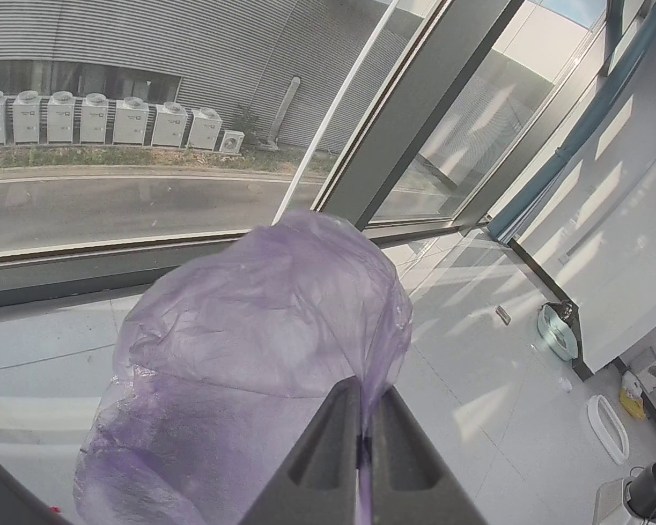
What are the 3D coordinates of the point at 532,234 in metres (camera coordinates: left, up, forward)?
(-2.171, 0.268, 2.509)

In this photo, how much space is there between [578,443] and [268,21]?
1968 mm

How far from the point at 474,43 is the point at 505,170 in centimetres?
154.2

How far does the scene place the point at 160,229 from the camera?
64.2 centimetres

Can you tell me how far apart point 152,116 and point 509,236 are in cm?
289.7

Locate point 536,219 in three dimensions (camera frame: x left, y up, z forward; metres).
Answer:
(-2.193, 0.425, 2.458)

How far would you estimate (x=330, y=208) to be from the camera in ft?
2.885

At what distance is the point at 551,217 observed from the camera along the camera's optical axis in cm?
235.0

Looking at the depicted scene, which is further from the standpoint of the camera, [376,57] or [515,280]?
[515,280]

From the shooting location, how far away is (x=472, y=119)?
1016mm

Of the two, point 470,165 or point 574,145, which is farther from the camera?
point 574,145

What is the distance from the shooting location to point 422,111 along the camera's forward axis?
610mm

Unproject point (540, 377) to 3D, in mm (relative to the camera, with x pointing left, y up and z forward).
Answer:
(-1084, -624, 1169)

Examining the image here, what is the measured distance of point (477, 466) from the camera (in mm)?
665

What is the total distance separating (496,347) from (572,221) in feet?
6.990

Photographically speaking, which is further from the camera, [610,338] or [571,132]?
[571,132]

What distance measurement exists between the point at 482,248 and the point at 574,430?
1485 mm

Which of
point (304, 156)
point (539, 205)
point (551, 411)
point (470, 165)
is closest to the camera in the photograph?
point (304, 156)

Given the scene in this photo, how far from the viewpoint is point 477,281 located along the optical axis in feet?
5.170

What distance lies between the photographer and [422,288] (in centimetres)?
120.5

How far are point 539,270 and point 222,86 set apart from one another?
3.225 m

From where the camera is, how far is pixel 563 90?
1.280 meters

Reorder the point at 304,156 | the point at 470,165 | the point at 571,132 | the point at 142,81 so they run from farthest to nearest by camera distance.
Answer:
1. the point at 571,132
2. the point at 470,165
3. the point at 304,156
4. the point at 142,81
